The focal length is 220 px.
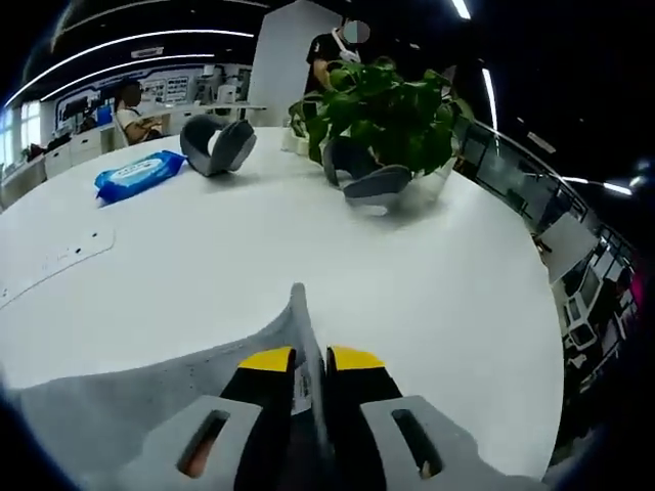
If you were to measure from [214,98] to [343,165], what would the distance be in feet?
10.612

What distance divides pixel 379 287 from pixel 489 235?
41.7 cm

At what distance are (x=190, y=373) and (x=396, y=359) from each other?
0.479ft

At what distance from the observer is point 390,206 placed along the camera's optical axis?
1.220 feet

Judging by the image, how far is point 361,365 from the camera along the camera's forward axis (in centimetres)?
8.3

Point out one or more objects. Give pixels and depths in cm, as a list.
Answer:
- white table (307,246): 23.5 cm

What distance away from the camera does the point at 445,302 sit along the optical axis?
20.5 cm

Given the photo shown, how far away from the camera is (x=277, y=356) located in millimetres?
91

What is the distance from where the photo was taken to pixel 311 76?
1.009 meters

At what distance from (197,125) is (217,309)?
0.380m

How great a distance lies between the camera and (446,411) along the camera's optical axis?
0.356 feet

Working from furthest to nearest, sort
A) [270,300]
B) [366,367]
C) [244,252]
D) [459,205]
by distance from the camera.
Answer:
[459,205]
[244,252]
[270,300]
[366,367]

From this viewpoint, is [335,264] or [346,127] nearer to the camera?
[335,264]

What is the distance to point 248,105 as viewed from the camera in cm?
220.4

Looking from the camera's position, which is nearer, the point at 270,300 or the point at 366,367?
the point at 366,367

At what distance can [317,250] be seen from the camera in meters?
0.232

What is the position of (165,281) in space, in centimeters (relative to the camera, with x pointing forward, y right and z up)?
(15.5, -13.5, -2.9)

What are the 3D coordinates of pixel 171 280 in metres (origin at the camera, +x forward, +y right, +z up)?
(0.158, -0.129, -0.028)
